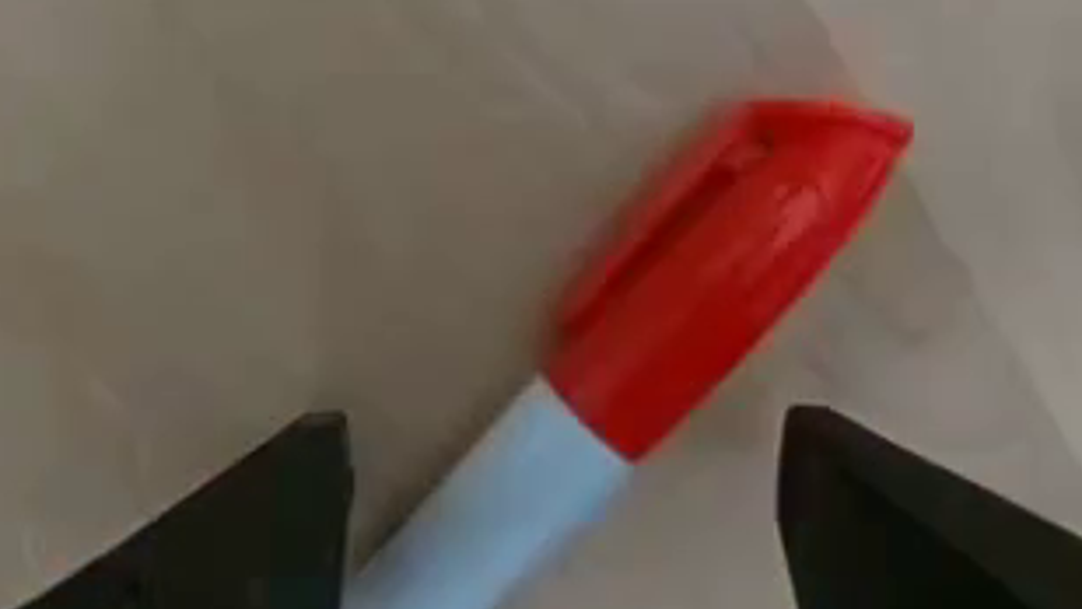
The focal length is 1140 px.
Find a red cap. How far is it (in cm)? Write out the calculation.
Pixel: (744, 218)
Opposite edges: (574, 408), (845, 106)
Size in pixels = √((845 - 574)² + (408 - 106)²) = 406 px
Physical size ≈ 3.3 cm
Distance from the camera = focal length · physical size / size in pixels = 1140 · 3.3 / 406 = 9.3 cm
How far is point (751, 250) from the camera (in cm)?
9.2
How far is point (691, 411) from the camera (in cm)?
9.7
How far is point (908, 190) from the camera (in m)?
0.098
